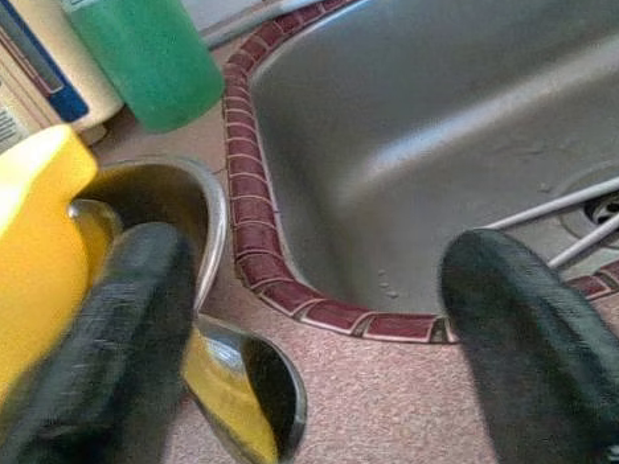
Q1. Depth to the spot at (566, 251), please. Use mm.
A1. 328 mm

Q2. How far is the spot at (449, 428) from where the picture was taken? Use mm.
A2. 112 mm

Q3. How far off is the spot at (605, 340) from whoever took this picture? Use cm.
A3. 6.7 cm

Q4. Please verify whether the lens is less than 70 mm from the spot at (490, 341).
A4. Nope

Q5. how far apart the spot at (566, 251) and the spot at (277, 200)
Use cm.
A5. 19.6 cm

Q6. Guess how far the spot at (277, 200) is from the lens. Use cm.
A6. 23.7 cm

